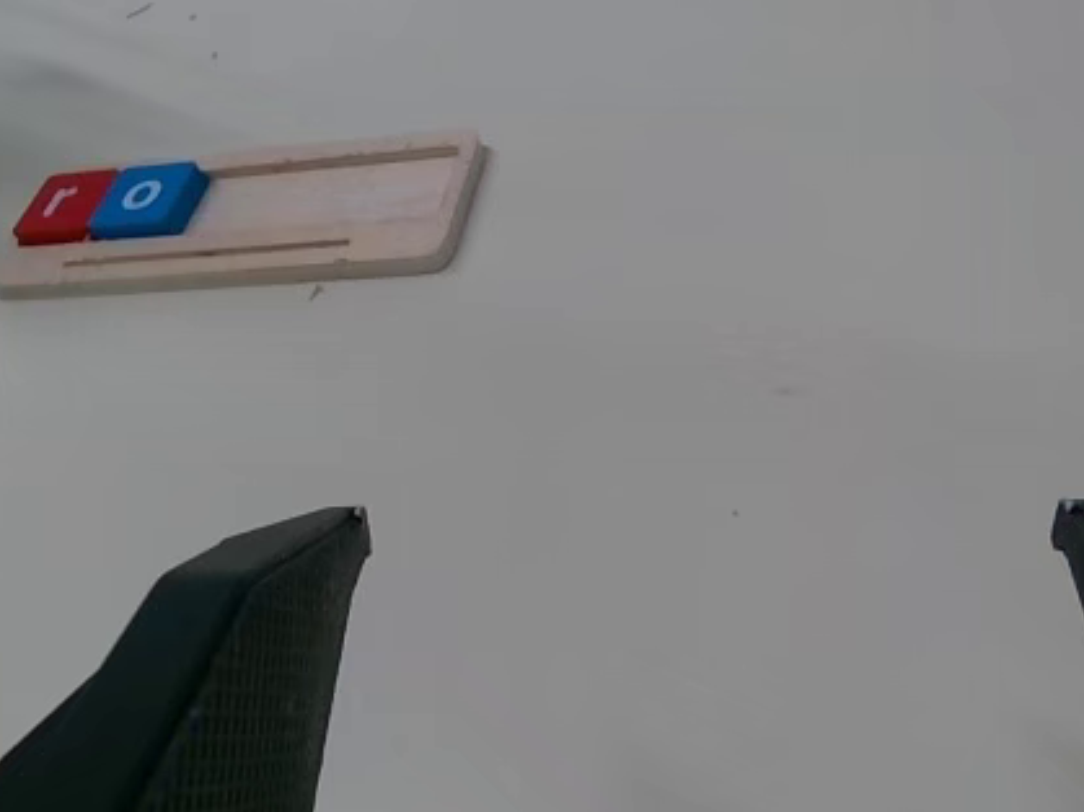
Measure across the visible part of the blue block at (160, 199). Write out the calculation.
Physical size: about 3.5 cm
Endpoints: (99, 204), (200, 196)
Size in the image = sqrt((200 - 99)^2 + (204 - 196)^2) = 101 px
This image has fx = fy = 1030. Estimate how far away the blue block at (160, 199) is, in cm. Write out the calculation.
Distance from the camera = focal length * physical size / size in the image = 1030 * 3.5 / 101 = 35.7 cm
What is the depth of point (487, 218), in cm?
31.5
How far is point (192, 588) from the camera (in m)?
0.075
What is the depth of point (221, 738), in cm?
6.7
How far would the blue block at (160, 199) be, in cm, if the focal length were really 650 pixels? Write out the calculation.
Distance from the camera = focal length * physical size / size in the image = 650 * 3.5 / 101 = 22.5 cm
